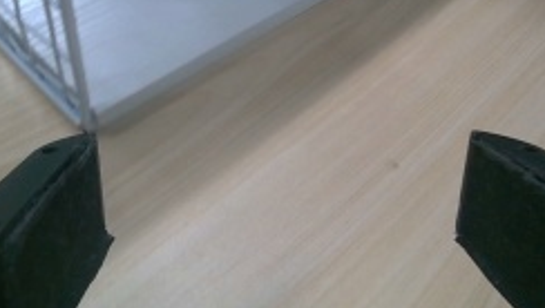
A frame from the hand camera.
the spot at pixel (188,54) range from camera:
23 centimeters.
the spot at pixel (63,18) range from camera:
16 centimeters.
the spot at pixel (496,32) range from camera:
31 centimeters.
